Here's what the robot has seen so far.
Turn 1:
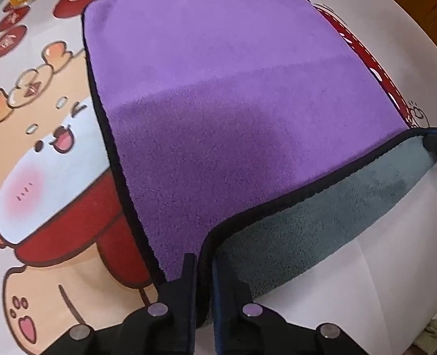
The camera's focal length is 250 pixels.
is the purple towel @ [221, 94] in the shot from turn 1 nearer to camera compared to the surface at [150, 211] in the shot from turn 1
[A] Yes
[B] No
[B]
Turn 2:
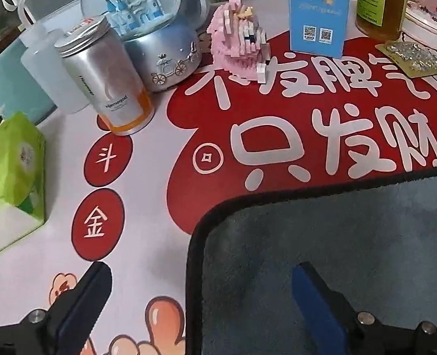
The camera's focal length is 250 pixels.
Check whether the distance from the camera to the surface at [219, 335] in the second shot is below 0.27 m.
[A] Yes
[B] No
[A]
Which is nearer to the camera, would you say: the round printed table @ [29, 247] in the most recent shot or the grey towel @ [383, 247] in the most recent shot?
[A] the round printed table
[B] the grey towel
[B]
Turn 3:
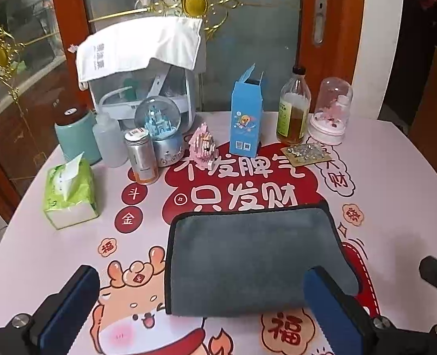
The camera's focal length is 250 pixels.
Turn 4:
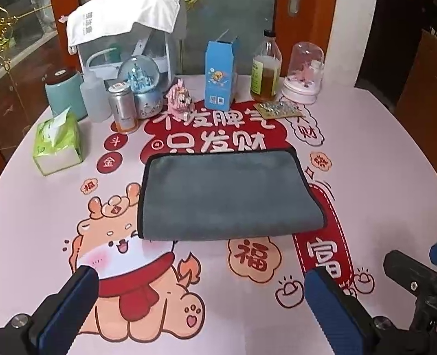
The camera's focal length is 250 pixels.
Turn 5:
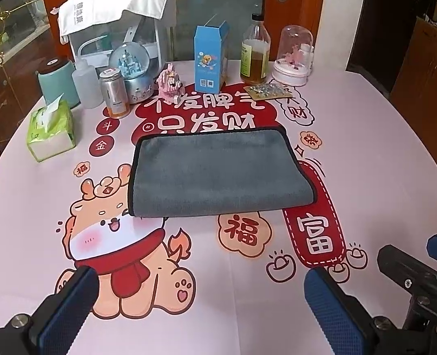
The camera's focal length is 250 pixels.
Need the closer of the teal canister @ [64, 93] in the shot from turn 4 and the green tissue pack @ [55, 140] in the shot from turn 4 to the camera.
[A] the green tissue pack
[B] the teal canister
[A]
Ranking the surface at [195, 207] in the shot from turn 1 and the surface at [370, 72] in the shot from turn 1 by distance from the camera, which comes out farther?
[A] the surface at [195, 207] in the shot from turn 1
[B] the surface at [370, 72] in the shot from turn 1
[B]
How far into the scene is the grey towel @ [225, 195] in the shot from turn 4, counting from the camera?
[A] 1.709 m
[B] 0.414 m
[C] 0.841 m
[B]
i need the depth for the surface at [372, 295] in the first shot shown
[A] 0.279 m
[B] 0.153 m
[B]
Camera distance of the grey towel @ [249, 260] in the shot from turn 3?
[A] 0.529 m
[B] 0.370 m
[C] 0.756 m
[B]
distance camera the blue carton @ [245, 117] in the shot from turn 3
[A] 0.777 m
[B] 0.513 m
[B]
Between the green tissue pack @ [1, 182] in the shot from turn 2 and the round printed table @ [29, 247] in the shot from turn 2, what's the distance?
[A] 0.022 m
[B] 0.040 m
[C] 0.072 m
[C]
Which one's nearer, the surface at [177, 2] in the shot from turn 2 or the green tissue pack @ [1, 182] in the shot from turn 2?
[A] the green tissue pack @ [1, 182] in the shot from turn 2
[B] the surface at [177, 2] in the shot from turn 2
[A]
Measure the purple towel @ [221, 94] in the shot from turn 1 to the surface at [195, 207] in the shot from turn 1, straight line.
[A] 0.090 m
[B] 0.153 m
[A]
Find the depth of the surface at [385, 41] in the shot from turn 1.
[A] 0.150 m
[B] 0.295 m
[B]
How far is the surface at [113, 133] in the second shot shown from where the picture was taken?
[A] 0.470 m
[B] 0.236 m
[B]
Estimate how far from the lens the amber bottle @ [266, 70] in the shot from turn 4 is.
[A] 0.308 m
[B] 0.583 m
[B]
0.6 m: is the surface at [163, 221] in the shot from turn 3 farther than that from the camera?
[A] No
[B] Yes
[A]
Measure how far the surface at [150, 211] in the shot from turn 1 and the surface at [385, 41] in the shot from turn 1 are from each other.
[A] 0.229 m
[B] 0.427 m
[B]
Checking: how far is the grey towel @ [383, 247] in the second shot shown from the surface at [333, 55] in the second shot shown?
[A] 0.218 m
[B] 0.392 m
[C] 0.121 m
[A]
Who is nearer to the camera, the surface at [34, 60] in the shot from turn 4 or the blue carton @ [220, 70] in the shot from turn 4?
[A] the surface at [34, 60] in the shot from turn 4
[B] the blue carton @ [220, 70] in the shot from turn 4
[B]
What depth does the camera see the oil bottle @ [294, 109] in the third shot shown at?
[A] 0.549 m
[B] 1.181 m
[A]
